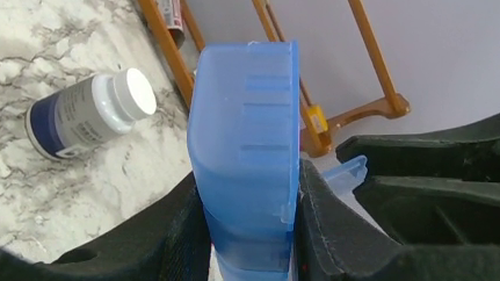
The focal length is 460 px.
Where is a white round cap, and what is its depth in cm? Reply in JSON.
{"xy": [135, 94], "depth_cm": 33.1}
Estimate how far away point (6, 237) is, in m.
0.28
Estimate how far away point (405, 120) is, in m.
0.82
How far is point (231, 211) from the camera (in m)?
0.10
